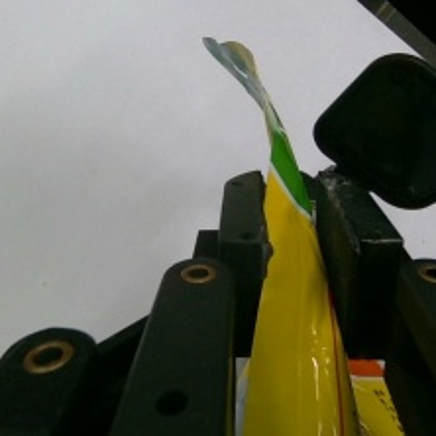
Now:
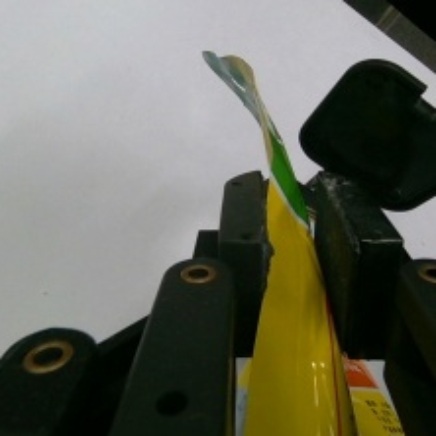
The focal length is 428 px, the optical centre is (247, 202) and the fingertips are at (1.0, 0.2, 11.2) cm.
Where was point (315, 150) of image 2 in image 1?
[329, 144]
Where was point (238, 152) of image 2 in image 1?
[241, 143]
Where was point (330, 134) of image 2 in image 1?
[346, 128]
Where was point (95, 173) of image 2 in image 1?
[96, 161]
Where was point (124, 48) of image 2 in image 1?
[125, 31]
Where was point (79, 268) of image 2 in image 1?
[79, 258]
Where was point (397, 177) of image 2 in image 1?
[412, 175]
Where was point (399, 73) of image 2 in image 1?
[425, 69]
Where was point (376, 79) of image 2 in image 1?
[399, 74]
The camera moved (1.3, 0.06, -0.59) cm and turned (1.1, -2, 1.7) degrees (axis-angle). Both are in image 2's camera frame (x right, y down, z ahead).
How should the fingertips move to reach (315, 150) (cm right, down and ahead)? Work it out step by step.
Match in image 1: (329, 144)
Lens distortion: small
Corrected for the turn = (329, 144) rotated by (-1.1, 2, -1.7) degrees = (343, 149)
Shift in x = 343 − 315 = 28 px
Pixels from centre = 343 − 247 = 96 px
Depth = (focal length × move right − pixels from centre × move ahead) ÷ shift = (428 × 1.3 − 96 × (-0.59)) ÷ 28 = (556.4 − (-56.64)) ÷ 28 = 613.04 ÷ 28 = 21.9 cm
Right of the camera = (x − centre x) × depth ÷ focal length = (315 − 247) × 21.9 ÷ 428 = 3.5 cm
Down from the camera = (y − centre y) × depth ÷ focal length = (150 − 202) × 21.9 ÷ 428 = -2.7 cm
Offset = (right, down, depth) − fingertips = (3.5, -2.7, 21.9) − (1.0, 0.2, 11.2) = (2.5, -2.9, 10.7) cm
Would the fingertips close on that exact spot? no
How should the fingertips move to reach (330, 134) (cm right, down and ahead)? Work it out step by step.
Match in image 1: (346, 128)
Lens distortion: small
Corrected for the turn = (346, 128) rotated by (-1.1, 2, -1.7) degrees = (359, 133)
Shift in x = 359 − 330 = 29 px
Pixels from centre = 359 − 247 = 112 px
Depth = (focal length × move right − pixels from centre × move ahead) ÷ shift = (428 × 1.3 − 112 × (-0.59)) ÷ 29 = (556.4 − (-66.08)) ÷ 29 = 622.48 ÷ 29 = 21.5 cm
Right of the camera = (x − centre x) × depth ÷ focal length = (330 − 247) × 21.5 ÷ 428 = 4.2 cm
Down from the camera = (y − centre y) × depth ÷ focal length = (134 − 202) × 21.5 ÷ 428 = -3.4 cm
Offset = (right, down, depth) − fingertips = (4.2, -3.4, 21.5) − (1.0, 0.2, 11.2) = (3.2, -3.6, 10.3) cm
Would the fingertips close on that exact spot? no
